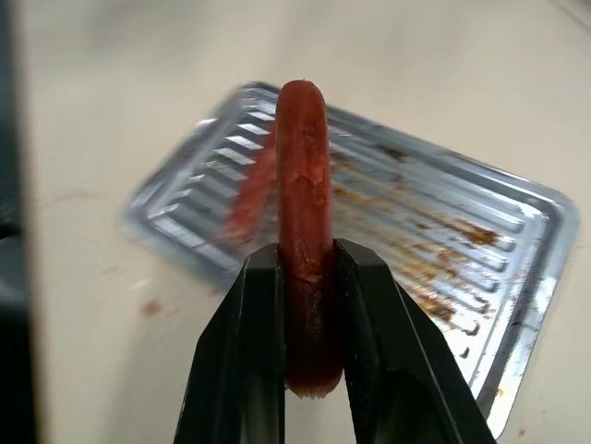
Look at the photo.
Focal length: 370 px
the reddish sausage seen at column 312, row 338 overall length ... 8.5 cm
